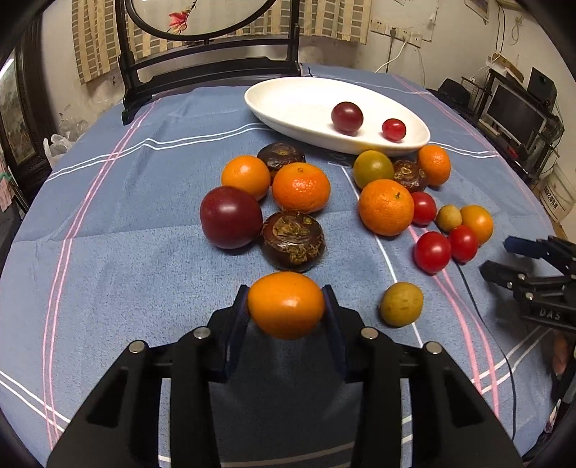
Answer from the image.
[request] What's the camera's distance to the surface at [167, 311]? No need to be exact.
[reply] The depth is 5 in.
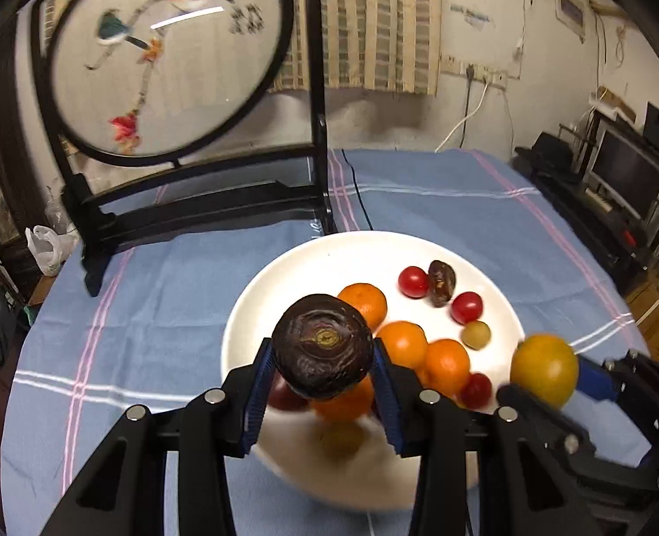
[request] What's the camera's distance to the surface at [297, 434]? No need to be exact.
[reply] The depth is 6 in.
